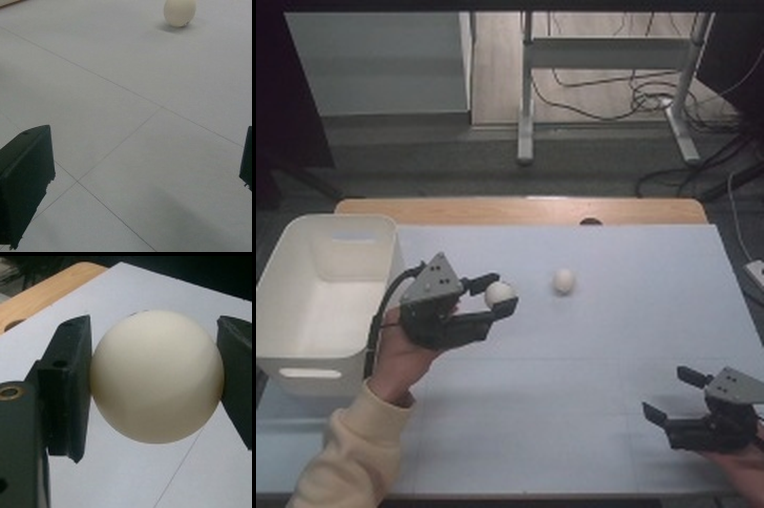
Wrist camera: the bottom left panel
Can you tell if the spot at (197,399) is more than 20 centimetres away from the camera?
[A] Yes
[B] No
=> B
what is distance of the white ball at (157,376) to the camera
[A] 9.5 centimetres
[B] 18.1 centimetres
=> A
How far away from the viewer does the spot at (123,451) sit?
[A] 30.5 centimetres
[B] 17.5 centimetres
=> A
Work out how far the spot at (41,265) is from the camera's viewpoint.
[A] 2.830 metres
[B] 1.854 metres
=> B
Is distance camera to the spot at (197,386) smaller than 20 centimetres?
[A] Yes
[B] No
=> A
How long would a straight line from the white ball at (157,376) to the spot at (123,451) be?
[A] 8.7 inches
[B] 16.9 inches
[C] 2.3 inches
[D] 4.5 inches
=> A
